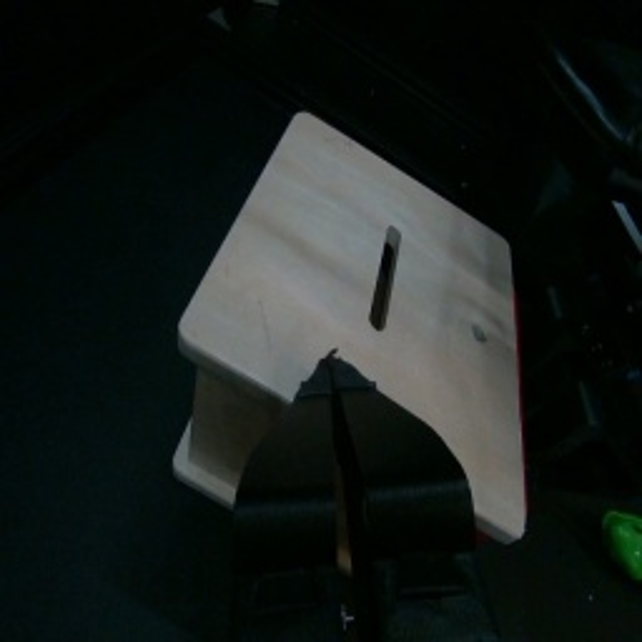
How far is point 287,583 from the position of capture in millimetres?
71

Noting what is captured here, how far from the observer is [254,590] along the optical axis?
7.1 centimetres
